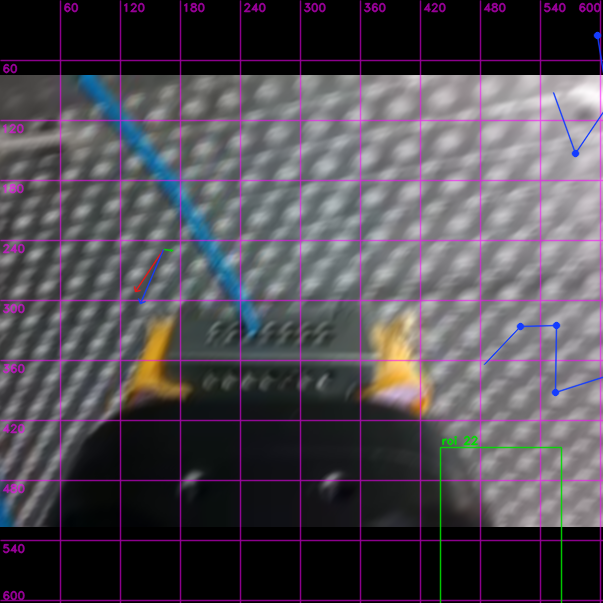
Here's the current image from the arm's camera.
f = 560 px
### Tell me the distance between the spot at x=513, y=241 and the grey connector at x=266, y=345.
~209 mm

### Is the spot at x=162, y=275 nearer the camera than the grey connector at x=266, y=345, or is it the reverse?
the grey connector at x=266, y=345

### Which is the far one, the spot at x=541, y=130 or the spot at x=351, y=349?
the spot at x=541, y=130

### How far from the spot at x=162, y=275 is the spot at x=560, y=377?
~225 mm

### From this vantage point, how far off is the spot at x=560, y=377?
~310 mm

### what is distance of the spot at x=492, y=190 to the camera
~283 mm

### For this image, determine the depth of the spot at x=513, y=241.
~290 mm

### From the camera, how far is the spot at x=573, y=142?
~271 mm

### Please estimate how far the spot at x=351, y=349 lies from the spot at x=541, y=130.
~205 mm

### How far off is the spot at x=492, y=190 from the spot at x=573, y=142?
~40 mm

